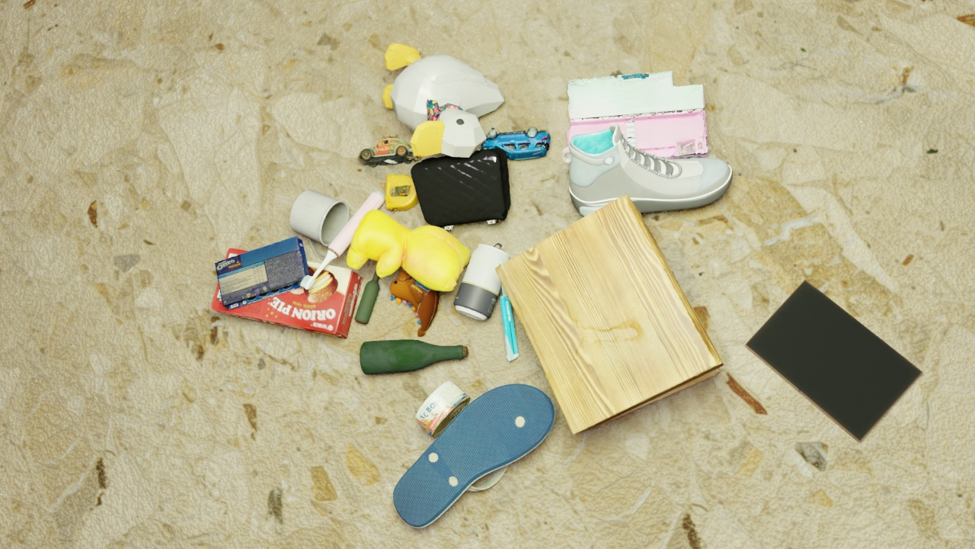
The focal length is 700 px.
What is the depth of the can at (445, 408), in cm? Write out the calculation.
Edge pixels: (459, 387), (422, 427)
True size across the line of sight ≈ 8.5 cm
Size in pixels = √((459 − 422)² + (427 − 387)²) = 54 px
Distance from the camera = focal length × true size ÷ size in pixels = 700 × 8.5 ÷ 54 = 110.2 cm
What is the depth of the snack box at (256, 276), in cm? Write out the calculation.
Edge pixels: (218, 286), (306, 258)
True size across the line of sight ≈ 15.4 cm
Size in pixels = √((306 − 218)² + (286 − 258)²) = 92 px
Distance from the camera = focal length × true size ÷ size in pixels = 700 × 15.4 ÷ 92 = 117.2 cm
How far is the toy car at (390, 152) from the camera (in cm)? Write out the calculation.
Edge pixels: (358, 157), (413, 153)
True size across the line of sight ≈ 9.8 cm
Size in pixels = √((413 − 358)² + (157 − 153)²) = 55 px
Distance from the camera = focal length × true size ÷ size in pixels = 700 × 9.8 ÷ 55 = 124.7 cm
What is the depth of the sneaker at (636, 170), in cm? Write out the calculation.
Edge pixels: (568, 176), (730, 167)
True size across the line of sight ≈ 25.3 cm
Size in pixels = √((730 − 568)² + (176 − 167)²) = 162 px
Distance from the camera = focal length × true size ÷ size in pixels = 700 × 25.3 ÷ 162 = 109.3 cm
